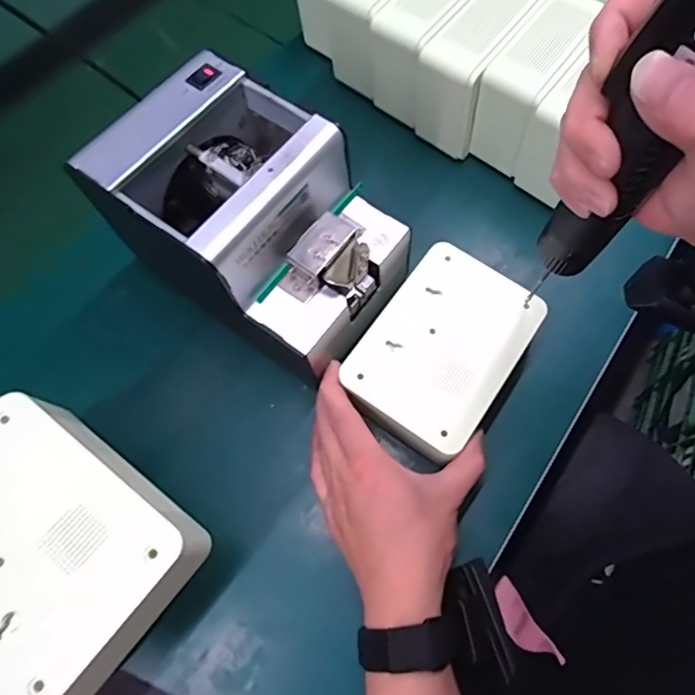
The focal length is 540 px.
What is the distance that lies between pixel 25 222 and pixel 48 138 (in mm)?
104

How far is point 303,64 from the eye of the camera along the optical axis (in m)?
0.562

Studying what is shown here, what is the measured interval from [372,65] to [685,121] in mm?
381

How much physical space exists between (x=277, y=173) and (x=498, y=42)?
23.9cm

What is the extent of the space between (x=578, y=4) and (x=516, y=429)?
14.42 inches

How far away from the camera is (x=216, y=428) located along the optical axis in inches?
16.77

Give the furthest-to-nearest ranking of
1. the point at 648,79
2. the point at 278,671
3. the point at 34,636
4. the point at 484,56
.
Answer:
1. the point at 484,56
2. the point at 278,671
3. the point at 34,636
4. the point at 648,79

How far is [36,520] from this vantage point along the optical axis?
316 mm

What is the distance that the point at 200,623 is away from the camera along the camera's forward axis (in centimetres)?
38.8

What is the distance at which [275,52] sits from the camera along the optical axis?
57.5cm

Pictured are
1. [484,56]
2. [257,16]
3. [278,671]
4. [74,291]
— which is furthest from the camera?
[74,291]

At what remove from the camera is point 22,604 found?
301 mm

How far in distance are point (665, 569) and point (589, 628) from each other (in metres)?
0.089

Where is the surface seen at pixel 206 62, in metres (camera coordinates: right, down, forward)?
(-0.093, -0.193, 0.369)

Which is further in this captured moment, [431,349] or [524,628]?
[524,628]

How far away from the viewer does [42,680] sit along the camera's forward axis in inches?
11.22

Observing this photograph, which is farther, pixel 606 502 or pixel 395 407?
pixel 606 502

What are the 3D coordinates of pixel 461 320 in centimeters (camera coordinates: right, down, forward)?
(8.6, -2.0, 39.6)

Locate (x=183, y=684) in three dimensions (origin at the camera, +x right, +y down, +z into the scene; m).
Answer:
(-0.102, 0.215, 0.378)

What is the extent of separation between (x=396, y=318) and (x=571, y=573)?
31.1cm

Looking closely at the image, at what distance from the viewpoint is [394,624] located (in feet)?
1.047

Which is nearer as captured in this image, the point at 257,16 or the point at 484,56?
the point at 484,56

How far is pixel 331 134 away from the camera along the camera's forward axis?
347 mm
